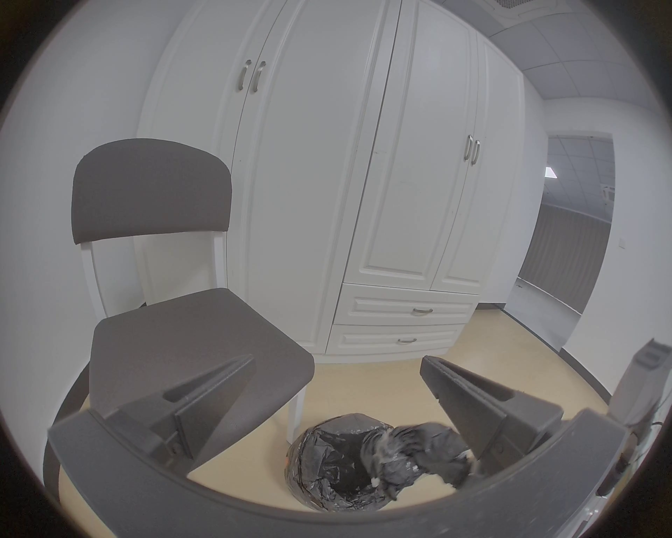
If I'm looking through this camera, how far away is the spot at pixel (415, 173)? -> 0.534 meters or so.
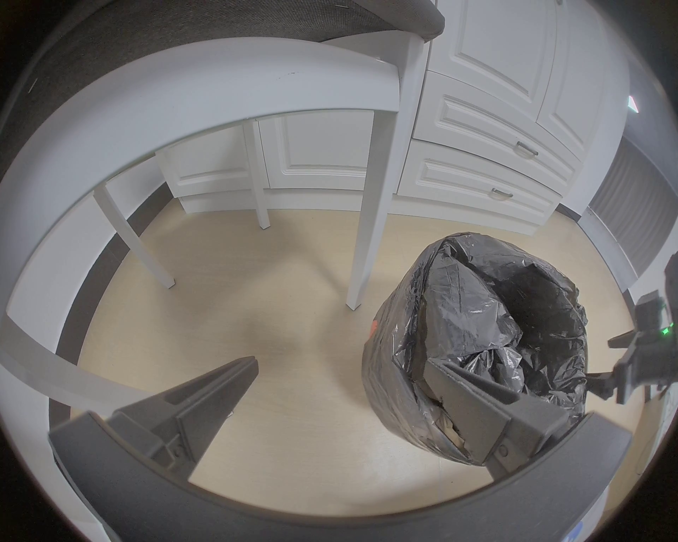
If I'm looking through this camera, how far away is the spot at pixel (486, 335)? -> 0.098 meters or so.
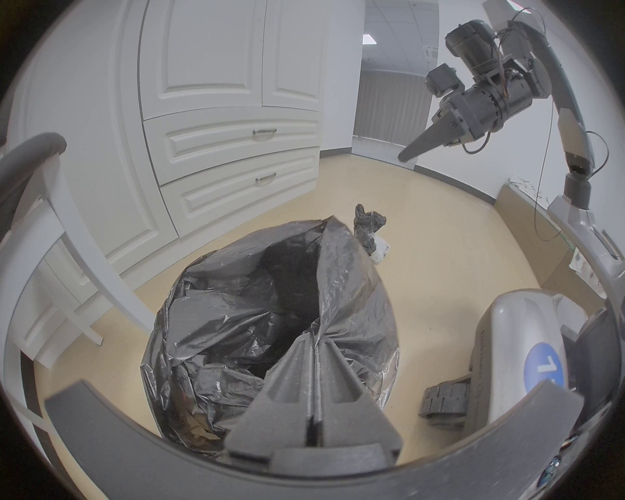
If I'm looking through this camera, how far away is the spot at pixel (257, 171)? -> 0.616 meters or so.
